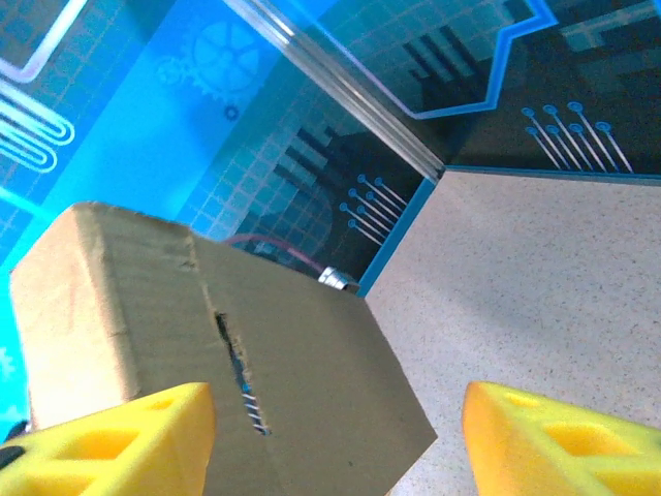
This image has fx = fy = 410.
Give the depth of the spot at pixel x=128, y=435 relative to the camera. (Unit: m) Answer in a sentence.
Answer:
I'd say 0.071 metres.
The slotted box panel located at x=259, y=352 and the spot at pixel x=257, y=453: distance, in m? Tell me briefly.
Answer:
Looks like 0.048 metres.
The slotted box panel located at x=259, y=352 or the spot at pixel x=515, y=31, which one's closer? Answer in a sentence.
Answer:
The closer one is the slotted box panel located at x=259, y=352.
